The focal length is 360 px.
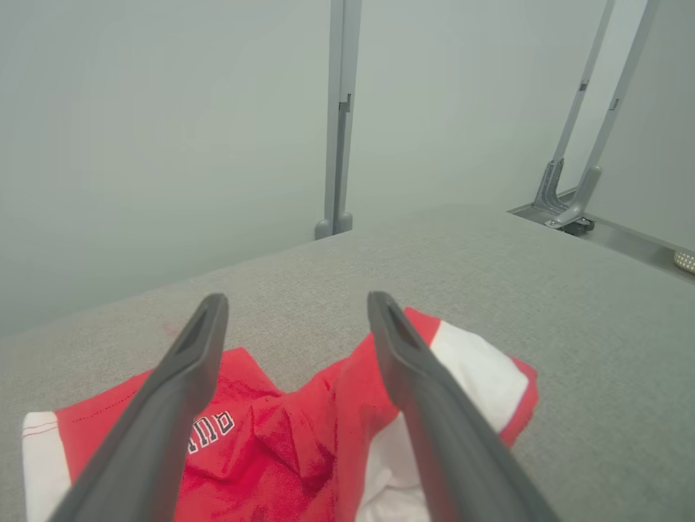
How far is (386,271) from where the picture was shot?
413mm

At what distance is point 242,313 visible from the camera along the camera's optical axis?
0.33 meters

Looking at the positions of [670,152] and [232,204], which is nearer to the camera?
[232,204]

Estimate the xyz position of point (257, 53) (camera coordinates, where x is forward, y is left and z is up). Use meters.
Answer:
(0.580, 0.148, 0.340)

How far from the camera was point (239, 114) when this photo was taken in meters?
0.60

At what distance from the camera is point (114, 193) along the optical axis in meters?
0.53

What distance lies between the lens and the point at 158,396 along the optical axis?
2.59 inches

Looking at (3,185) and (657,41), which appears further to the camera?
(657,41)

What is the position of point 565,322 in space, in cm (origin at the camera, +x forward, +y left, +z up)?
(35.6, -20.4, -5.8)

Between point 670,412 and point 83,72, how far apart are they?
714 millimetres

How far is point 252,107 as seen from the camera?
612 millimetres

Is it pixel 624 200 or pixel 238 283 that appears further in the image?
pixel 624 200

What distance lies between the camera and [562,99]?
1185 millimetres

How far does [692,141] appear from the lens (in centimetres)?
101.1

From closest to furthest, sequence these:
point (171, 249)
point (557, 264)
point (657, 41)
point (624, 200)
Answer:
point (557, 264) → point (171, 249) → point (657, 41) → point (624, 200)

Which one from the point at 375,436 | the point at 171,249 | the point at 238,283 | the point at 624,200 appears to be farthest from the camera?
the point at 624,200

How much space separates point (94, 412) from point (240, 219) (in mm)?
509

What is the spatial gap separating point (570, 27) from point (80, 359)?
1.34 metres

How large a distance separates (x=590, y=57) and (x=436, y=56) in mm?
668

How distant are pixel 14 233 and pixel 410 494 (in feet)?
2.02

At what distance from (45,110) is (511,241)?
647mm

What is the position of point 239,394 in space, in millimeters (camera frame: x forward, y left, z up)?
(229, 72, -90)

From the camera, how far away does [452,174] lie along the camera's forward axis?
1.03 m
